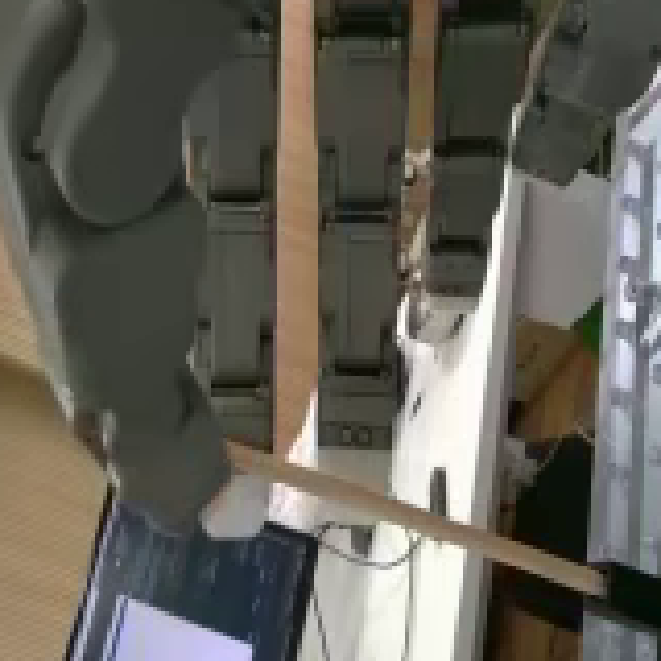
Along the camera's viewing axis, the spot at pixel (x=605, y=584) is 15 centimeters out.
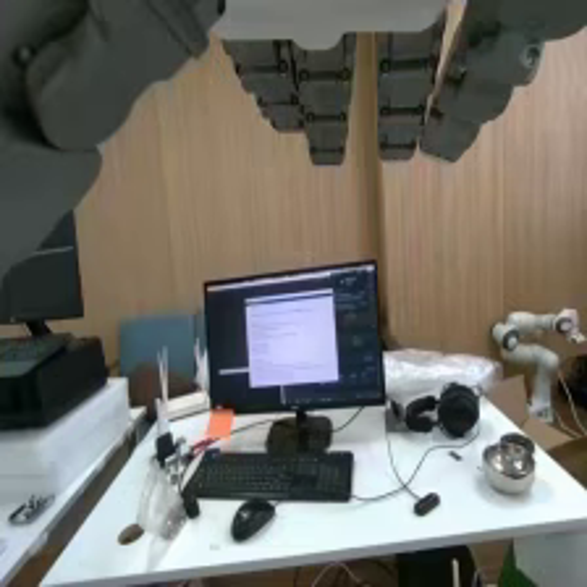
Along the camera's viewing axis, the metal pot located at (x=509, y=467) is 83 centimeters out.
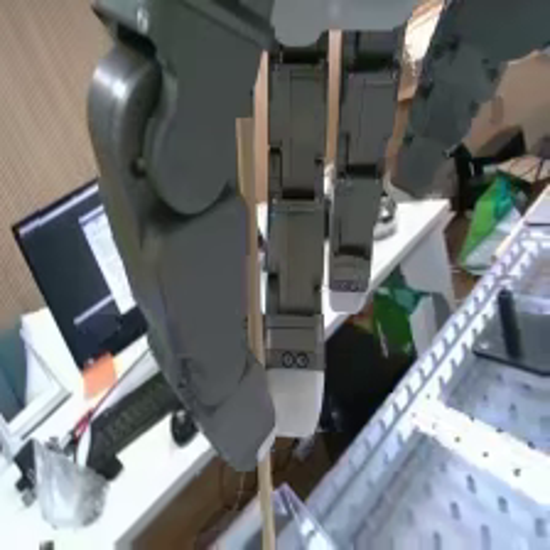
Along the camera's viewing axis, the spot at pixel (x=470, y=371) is 37 centimeters out.
